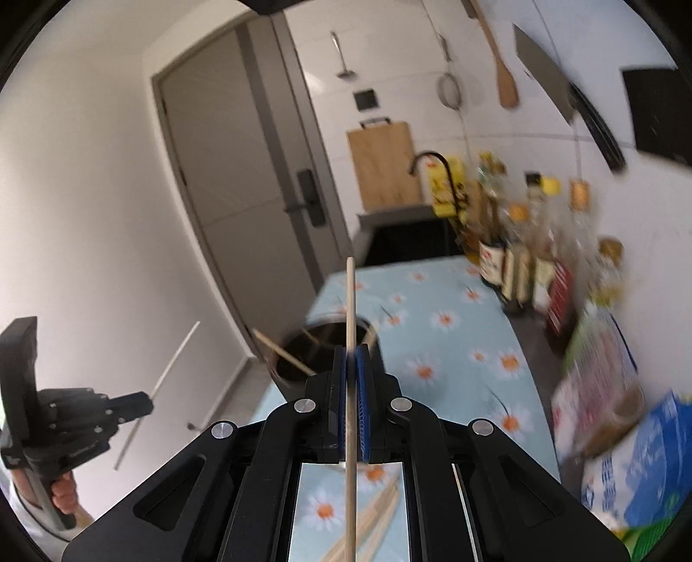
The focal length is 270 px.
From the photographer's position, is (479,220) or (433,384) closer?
(433,384)

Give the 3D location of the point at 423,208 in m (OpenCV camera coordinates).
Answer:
(0.333, -0.341, 1.073)

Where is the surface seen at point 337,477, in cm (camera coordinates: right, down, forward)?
(-0.9, 23.0, 26.4)

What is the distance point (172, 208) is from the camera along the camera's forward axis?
1310 mm

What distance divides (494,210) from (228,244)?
138.9 cm

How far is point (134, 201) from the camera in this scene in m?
1.042

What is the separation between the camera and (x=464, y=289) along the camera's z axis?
542mm

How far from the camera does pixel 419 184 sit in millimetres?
1031

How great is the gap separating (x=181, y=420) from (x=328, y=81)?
1.901 metres

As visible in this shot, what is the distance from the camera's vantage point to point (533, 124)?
1.082 feet

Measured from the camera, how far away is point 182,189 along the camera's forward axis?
128.6cm

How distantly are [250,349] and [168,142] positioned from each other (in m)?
1.524

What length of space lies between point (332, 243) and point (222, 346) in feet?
3.428

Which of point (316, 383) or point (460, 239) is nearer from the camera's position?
point (316, 383)

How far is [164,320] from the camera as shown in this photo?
122.7 centimetres

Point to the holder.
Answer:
(329,350)

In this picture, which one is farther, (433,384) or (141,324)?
(141,324)

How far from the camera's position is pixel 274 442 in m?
0.063

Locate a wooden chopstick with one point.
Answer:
[350,311]
